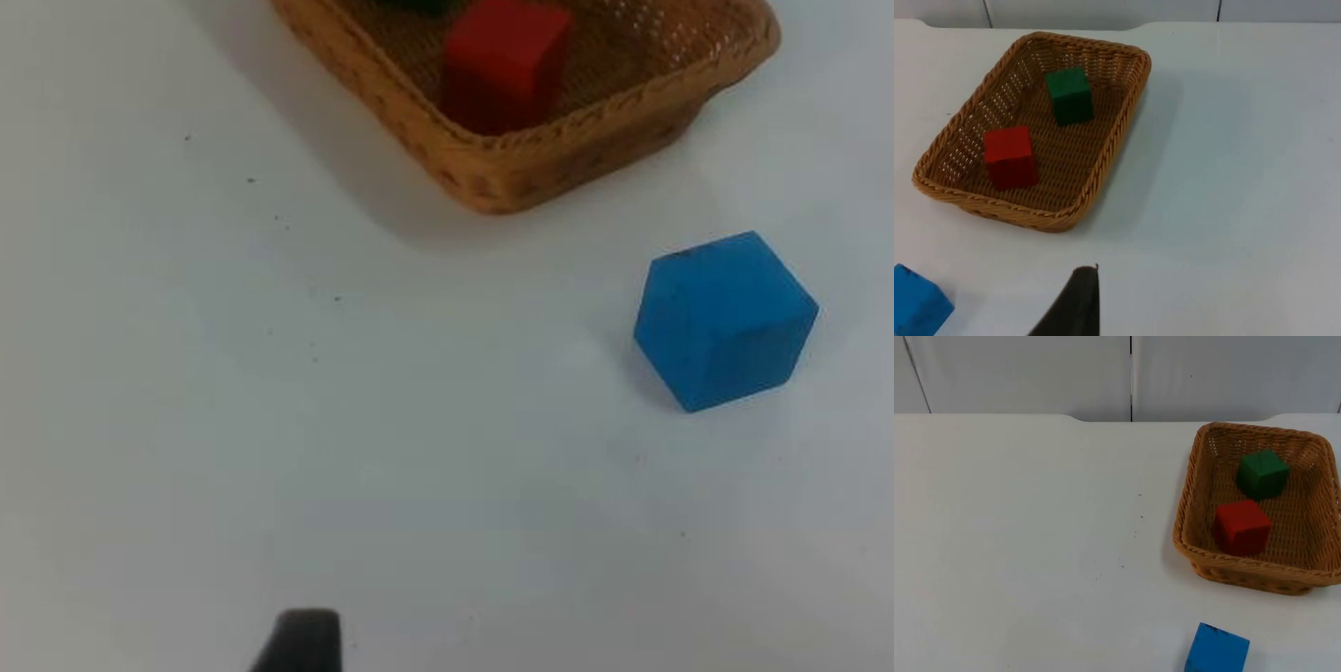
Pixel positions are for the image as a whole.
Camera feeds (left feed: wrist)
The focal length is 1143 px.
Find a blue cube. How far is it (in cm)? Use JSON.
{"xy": [725, 320], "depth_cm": 46.3}
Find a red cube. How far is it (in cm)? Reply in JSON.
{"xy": [506, 59], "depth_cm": 55.6}
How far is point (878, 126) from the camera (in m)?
0.615
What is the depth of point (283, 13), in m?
0.659
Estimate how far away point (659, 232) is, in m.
0.566
